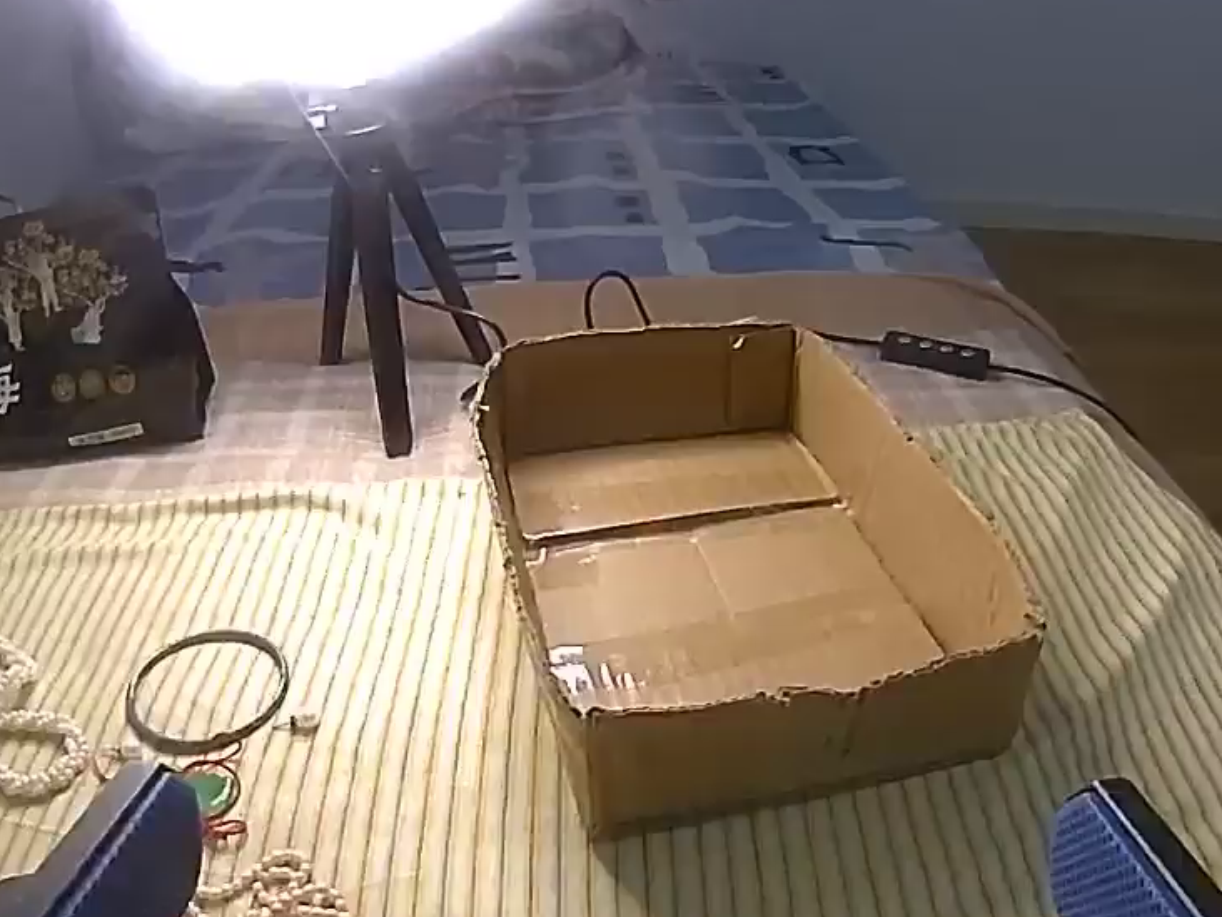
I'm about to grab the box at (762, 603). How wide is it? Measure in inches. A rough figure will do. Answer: 7in
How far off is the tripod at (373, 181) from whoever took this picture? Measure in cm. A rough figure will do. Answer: 54cm
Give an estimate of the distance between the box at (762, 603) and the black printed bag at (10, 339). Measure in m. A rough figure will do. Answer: 0.44m
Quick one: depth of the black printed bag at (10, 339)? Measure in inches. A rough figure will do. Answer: 20in
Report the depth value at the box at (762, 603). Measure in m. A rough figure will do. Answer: 0.43m
